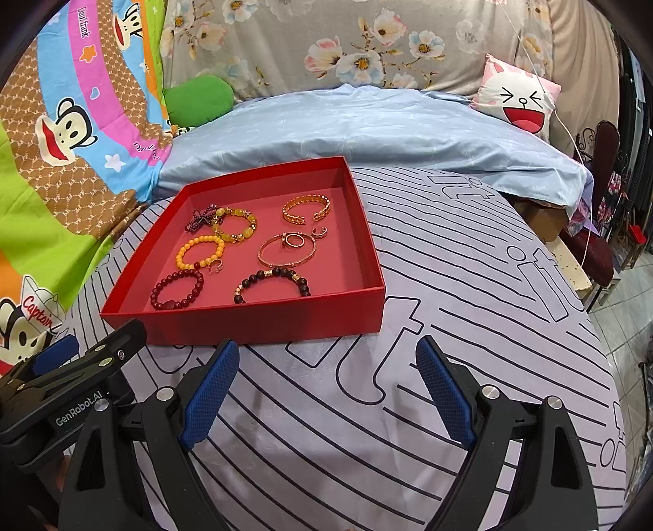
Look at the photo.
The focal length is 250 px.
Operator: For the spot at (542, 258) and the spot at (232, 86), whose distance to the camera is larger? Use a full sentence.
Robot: Out of the spot at (542, 258) and the spot at (232, 86), the one further from the camera is the spot at (232, 86).
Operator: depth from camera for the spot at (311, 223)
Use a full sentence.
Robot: The scene depth at the spot at (311, 223) is 29.0 centimeters.
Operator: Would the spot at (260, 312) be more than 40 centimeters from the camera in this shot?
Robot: No.
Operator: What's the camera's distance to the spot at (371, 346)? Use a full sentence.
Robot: From where the picture was taken, the spot at (371, 346) is about 17.7 centimeters away.
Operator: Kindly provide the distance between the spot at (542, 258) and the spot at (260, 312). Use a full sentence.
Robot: The straight-line distance between the spot at (542, 258) and the spot at (260, 312) is 29.8 centimeters.
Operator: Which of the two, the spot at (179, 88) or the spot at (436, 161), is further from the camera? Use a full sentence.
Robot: Of the spot at (179, 88) and the spot at (436, 161), the one with the larger depth is the spot at (179, 88).
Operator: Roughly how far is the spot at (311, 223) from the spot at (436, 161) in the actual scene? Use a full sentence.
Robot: A straight line from the spot at (311, 223) to the spot at (436, 161) would be 33.4 centimeters long.
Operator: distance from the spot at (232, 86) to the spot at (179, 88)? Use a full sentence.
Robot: In the real scene, the spot at (232, 86) and the spot at (179, 88) are separated by 27.1 centimeters, point to point.
